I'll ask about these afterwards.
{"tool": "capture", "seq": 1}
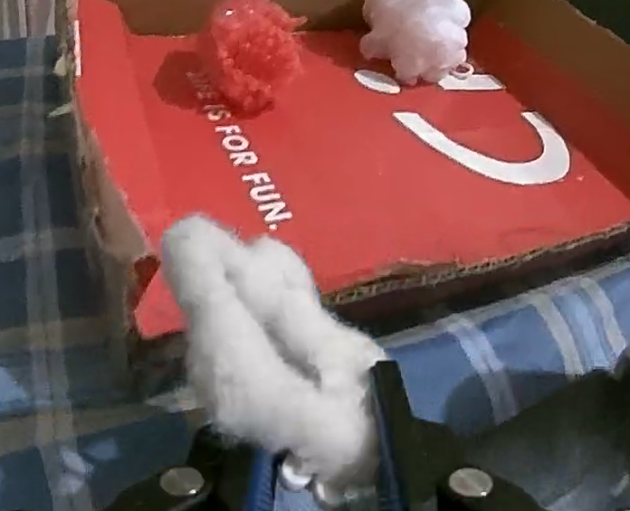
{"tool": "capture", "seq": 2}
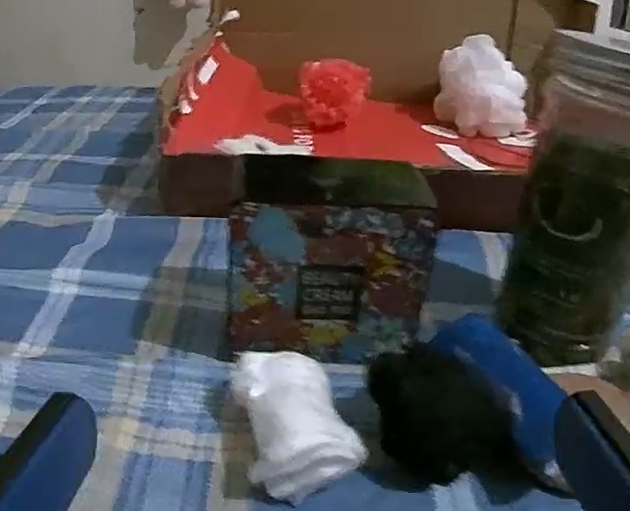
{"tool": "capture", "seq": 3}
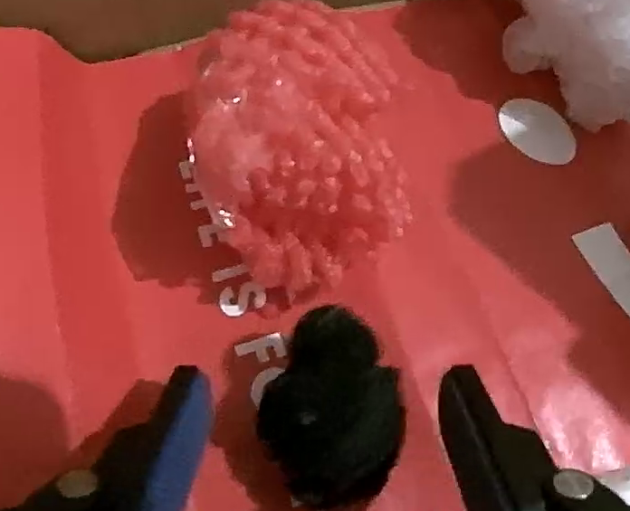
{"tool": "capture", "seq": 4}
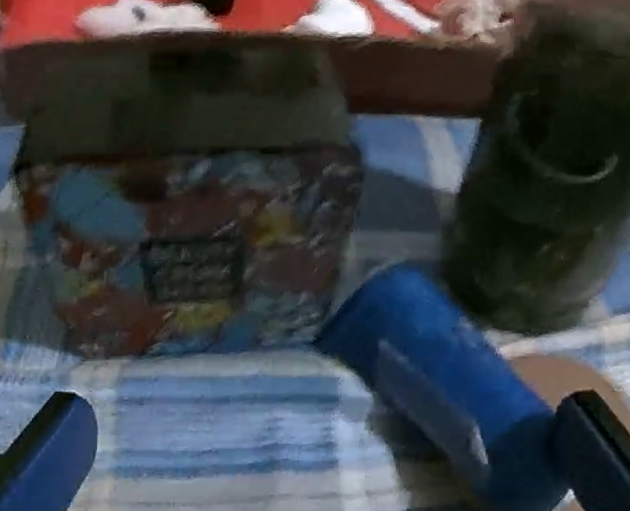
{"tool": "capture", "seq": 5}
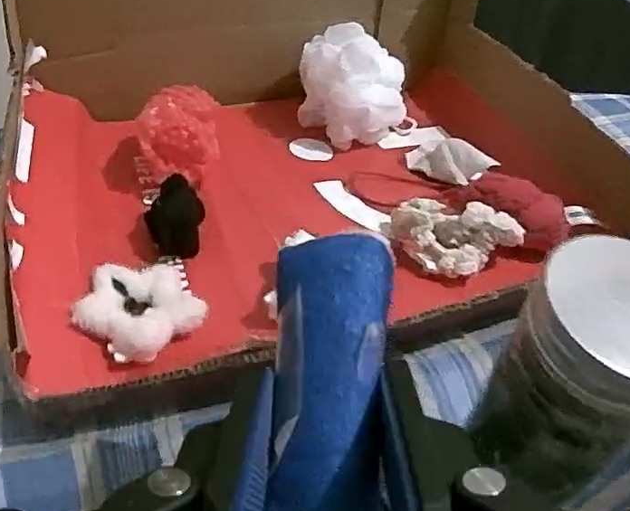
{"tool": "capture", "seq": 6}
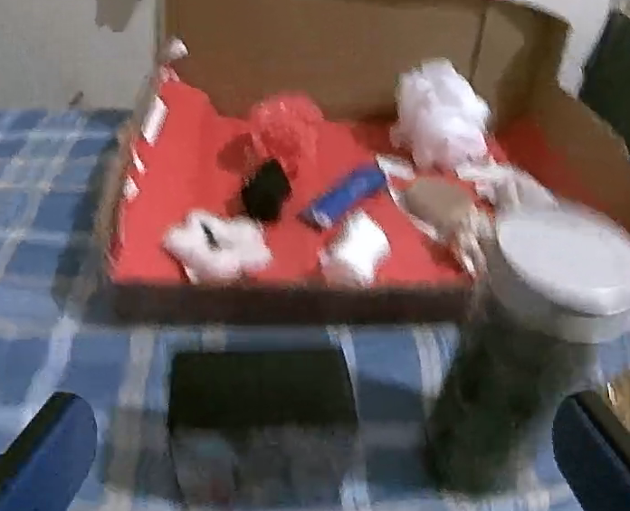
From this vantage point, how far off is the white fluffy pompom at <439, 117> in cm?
~43.0 centimetres

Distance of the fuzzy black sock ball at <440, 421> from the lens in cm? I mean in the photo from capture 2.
~14.6 centimetres

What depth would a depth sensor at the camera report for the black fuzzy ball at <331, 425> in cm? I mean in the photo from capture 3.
~10.8 centimetres

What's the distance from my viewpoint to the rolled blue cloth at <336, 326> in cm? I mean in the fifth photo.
~12.0 centimetres

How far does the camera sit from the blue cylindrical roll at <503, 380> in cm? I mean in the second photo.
~16.9 centimetres

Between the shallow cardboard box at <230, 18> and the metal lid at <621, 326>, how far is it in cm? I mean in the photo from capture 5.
~35.1 centimetres

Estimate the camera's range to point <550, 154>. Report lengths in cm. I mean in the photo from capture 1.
~34.4 centimetres

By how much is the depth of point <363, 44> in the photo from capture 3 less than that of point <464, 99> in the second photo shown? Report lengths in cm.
30.4 centimetres

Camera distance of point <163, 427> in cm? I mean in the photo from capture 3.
~9.6 centimetres

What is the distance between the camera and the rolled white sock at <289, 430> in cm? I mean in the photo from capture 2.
~14.4 centimetres

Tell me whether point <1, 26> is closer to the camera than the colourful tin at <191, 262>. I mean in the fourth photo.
no

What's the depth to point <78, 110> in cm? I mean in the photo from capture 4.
~10.2 centimetres

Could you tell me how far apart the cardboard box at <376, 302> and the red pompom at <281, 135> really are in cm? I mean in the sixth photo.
~16.9 centimetres

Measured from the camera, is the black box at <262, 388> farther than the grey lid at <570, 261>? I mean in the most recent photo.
yes

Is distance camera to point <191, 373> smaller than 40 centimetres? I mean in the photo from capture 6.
yes

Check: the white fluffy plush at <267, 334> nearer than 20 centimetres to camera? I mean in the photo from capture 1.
yes

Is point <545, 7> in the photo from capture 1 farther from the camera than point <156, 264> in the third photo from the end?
yes

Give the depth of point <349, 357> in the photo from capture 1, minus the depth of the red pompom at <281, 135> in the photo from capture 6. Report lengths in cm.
-29.4 centimetres

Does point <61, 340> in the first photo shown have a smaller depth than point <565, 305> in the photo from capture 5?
no

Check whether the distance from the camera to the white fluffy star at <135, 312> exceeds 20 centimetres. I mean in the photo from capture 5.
yes

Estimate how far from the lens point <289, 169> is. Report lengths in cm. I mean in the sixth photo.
~41.3 centimetres

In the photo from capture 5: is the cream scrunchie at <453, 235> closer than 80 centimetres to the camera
yes

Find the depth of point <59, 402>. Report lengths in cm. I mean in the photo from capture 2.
~10.0 centimetres

